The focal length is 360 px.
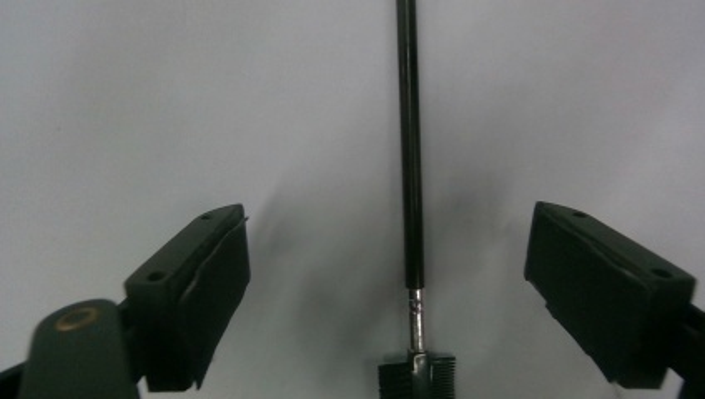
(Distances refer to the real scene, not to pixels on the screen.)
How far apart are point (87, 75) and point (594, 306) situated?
0.15m

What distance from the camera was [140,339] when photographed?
0.06 m

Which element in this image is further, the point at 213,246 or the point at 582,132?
the point at 582,132

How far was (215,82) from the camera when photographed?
0.11 m

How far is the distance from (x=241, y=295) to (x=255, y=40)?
76 mm

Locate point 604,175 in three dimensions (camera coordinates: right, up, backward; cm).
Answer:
(7.9, 0.8, -11.3)

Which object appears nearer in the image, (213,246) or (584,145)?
(213,246)

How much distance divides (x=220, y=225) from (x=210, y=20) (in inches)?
2.75

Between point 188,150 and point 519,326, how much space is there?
12.2 cm

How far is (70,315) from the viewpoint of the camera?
0.193 ft

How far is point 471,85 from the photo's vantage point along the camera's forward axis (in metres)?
0.11

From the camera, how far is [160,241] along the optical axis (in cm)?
11.9

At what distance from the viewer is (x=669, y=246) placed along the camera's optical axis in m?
0.11

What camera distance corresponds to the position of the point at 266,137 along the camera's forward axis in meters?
0.11

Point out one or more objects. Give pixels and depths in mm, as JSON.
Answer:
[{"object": "thin black brush", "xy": [411, 167], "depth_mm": 111}]

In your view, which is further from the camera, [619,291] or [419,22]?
[419,22]

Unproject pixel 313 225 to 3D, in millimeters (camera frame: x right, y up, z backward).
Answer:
(-13, -8, -117)

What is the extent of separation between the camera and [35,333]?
0.181ft
